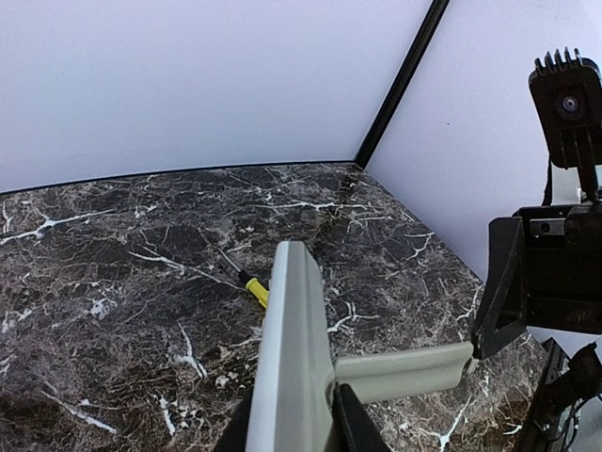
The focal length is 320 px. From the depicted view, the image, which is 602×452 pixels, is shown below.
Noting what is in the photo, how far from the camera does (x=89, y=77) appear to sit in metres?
0.376

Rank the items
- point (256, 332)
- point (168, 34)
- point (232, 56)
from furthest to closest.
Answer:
1. point (232, 56)
2. point (168, 34)
3. point (256, 332)

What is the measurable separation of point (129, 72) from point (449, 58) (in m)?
0.732

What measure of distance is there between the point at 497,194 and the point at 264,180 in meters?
0.542

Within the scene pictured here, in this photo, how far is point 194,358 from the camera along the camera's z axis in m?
0.315

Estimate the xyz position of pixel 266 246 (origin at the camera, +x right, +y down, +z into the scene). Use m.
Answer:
(-0.041, 0.029, 0.493)

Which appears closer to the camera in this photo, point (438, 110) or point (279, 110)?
point (279, 110)

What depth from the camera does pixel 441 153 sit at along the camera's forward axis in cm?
75.9

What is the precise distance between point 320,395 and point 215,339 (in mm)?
297

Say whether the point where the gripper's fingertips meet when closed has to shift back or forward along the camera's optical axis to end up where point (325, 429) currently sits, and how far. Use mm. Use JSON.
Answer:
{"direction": "back", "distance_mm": 26}

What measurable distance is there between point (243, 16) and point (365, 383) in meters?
0.550

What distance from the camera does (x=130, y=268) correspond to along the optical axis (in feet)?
1.208

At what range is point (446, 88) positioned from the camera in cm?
71.1

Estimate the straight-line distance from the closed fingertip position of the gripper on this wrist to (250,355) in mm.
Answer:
272

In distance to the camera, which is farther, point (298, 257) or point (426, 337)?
point (426, 337)

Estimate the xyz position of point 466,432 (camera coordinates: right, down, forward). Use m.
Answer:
(0.236, 0.280, 0.336)

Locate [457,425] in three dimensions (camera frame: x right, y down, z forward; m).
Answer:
(0.224, 0.269, 0.343)

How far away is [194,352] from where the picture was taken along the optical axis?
12.60 inches

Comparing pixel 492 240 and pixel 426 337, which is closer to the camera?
pixel 492 240

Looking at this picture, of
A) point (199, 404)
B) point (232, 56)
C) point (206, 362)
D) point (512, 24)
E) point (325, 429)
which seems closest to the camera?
point (325, 429)

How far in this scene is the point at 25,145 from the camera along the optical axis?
36.7 cm

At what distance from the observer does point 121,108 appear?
17.42 inches

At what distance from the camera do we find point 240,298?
15.72 inches

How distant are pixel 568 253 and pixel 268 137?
62.5 cm

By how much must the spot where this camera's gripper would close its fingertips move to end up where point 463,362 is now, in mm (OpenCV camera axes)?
(64, -2, 14)

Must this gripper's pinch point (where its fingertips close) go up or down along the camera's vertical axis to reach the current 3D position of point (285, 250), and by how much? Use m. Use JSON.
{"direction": "up", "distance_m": 0.044}

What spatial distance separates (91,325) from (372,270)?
430 millimetres
